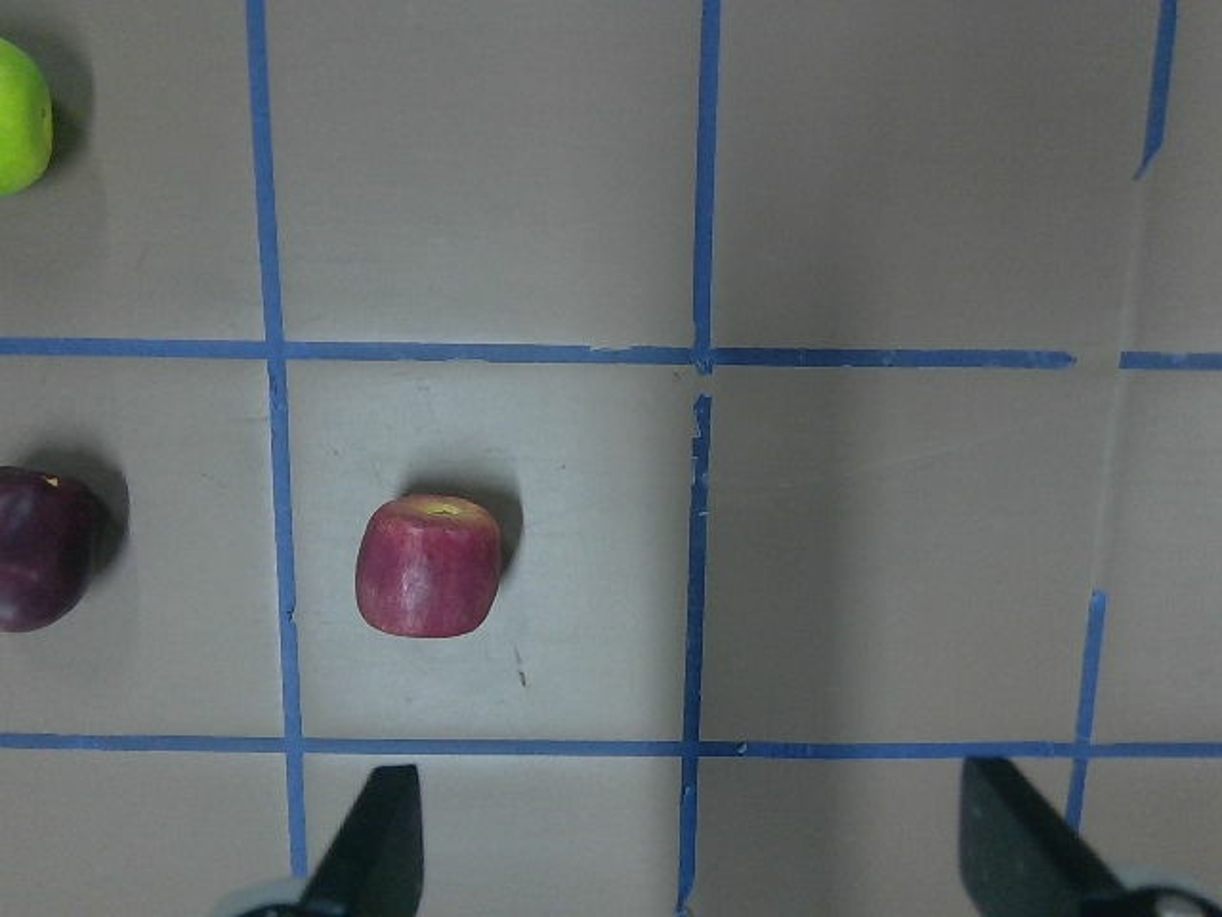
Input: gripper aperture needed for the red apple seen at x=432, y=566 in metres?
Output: 0.073 m
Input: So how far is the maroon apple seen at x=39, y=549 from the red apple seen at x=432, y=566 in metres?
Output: 0.212 m
